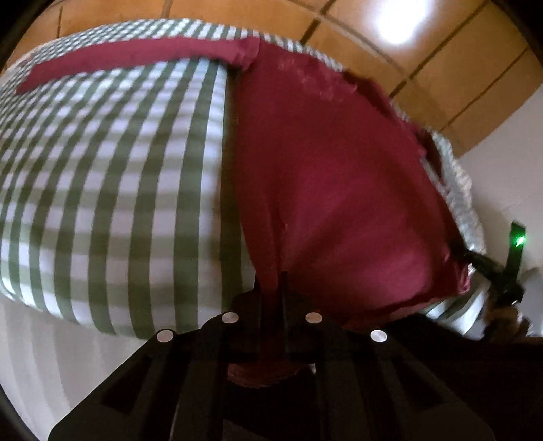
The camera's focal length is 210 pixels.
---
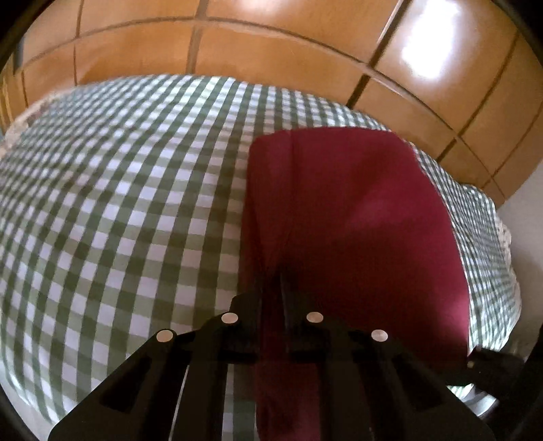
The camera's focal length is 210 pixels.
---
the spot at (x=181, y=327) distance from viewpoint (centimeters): 11.7
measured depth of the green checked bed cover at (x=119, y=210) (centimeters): 14.7
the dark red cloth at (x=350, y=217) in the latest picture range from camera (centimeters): 14.7
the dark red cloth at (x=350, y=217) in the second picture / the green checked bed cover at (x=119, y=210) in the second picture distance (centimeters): 19.0
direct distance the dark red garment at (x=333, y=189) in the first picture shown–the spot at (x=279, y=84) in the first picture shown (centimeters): 17.9
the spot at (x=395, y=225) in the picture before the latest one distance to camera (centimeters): 20.3
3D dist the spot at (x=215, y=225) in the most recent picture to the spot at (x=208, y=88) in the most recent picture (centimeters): 27.7
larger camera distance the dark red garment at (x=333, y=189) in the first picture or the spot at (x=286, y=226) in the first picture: dark red garment at (x=333, y=189) in the first picture
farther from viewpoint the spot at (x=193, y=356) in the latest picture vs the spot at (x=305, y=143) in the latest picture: spot at (x=305, y=143) in the latest picture
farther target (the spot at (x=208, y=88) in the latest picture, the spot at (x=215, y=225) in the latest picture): spot at (x=208, y=88) in the latest picture
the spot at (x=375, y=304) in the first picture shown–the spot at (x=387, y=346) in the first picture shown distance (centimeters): 12.0
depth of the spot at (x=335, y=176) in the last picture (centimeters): 17.0
